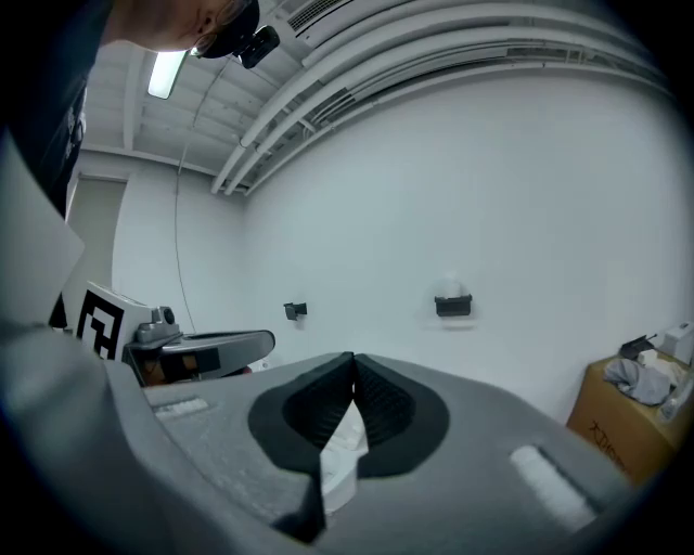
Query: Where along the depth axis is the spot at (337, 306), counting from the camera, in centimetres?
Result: 112.0 cm
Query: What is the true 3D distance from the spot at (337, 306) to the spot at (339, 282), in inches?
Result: 6.6 in
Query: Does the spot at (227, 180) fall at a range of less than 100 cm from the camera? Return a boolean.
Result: false
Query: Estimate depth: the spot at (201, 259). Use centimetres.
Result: 149.8 cm
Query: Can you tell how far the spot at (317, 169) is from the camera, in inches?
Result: 49.0 in
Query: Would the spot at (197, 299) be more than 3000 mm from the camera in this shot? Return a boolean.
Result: false
